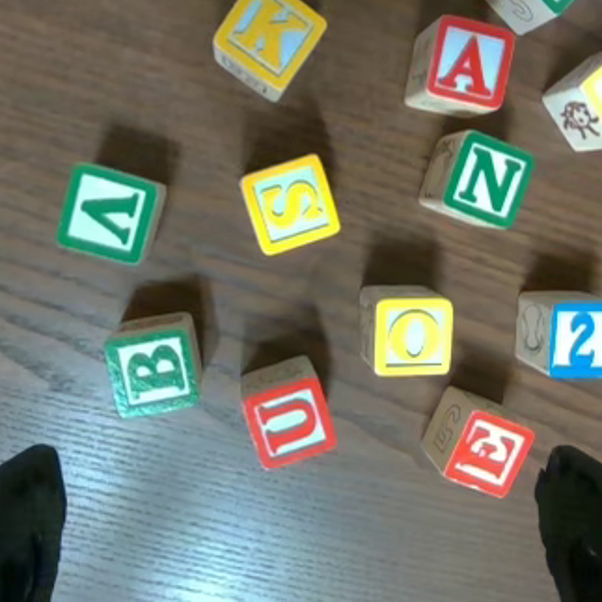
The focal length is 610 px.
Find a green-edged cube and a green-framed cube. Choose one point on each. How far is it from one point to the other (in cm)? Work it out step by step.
Green-edged cube: at (116, 200), depth ≈ 21.2 cm
Green-framed cube: at (481, 170), depth ≈ 22.5 cm
Gap in the image plane ≈ 13.2 cm
Depth gap = 22.5 − 21.2 = 1.3 cm
Straight-line distance = √(gap in the image plane² + depth gap²) = √(13.2² + 1.3²) = 13.3 cm
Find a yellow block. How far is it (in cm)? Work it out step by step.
Pixel: (286, 191)
Opposite edges: (250, 218), (330, 192)
Apparent size = √((330 − 250)² + (218 − 192)²) = 84 px
True size ≈ 3.0 cm
Depth = focal length × true size ÷ apparent size = 610 × 3.0 ÷ 84 = 21.8 cm
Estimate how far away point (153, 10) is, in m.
0.23
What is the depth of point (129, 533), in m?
0.26
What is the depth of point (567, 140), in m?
0.26
